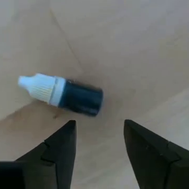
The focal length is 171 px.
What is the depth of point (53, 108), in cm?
10.8
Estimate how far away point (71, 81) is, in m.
0.105
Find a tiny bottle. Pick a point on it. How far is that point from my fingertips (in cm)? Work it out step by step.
Where the fingertips would meet: at (99, 126), depth ≈ 11.0 cm
Tiny bottle: at (63, 94), depth ≈ 9.7 cm
Forward = object depth - fingertip depth = 9.7 - 11.0 = -1.3 cm
Right of the fingertips ≈ -2.1 cm
Down from the fingertips ≈ -2.0 cm
Total distance = sqrt(forward^2 + right^2 + down^2) = sqrt((-1.3)^2 + (-2.1)^2 + (-2.0)^2) = 3.2 cm
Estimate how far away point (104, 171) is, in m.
0.123
